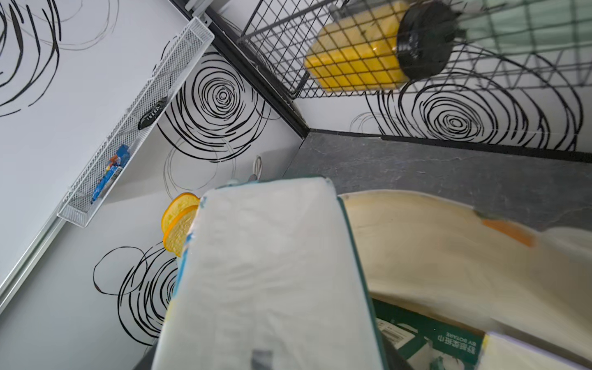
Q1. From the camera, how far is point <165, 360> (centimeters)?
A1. Roughly 6.4 cm.

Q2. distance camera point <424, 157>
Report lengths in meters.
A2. Roughly 0.527 m.

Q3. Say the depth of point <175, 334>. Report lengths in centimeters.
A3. Roughly 6.8 cm.

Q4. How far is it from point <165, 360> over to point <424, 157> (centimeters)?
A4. Roughly 53.9 cm.

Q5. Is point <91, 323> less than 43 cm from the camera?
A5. No.

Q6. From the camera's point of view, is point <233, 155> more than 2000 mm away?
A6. No.

